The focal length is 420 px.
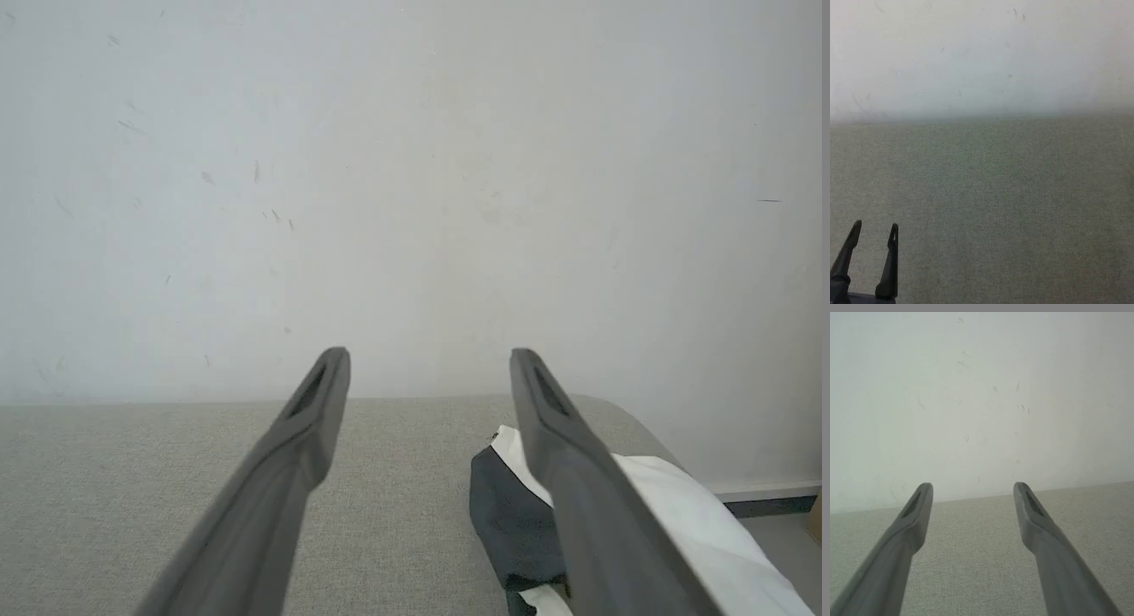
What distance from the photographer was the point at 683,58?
487mm

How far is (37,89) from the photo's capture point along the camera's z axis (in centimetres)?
50.9

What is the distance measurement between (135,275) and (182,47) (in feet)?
0.983

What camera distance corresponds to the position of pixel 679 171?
1.751 ft

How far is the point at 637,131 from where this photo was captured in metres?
0.517

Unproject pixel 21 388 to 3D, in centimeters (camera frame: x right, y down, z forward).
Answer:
(-60.3, 12.5, 66.1)

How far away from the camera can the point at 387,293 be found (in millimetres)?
599

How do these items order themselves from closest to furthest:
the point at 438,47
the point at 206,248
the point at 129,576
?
the point at 129,576
the point at 438,47
the point at 206,248

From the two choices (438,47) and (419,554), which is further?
(438,47)

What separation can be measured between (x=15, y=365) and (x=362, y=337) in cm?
52.9

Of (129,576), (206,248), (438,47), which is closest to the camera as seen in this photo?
(129,576)

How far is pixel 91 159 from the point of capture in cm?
53.8

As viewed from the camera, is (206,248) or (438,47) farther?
(206,248)

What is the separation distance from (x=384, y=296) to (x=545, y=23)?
39.2 centimetres

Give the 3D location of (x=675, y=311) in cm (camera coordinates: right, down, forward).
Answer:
(39.1, 0.5, 60.2)

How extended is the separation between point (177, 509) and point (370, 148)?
428 mm

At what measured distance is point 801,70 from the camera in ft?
1.595

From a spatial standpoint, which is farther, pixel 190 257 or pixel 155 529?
pixel 190 257

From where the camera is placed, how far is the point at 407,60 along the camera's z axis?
1.622ft

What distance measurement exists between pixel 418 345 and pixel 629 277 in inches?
12.53

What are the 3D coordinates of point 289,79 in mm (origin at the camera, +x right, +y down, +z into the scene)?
(-145, -272, 503)

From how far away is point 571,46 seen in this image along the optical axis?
0.485 metres

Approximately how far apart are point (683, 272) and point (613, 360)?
6.39 inches
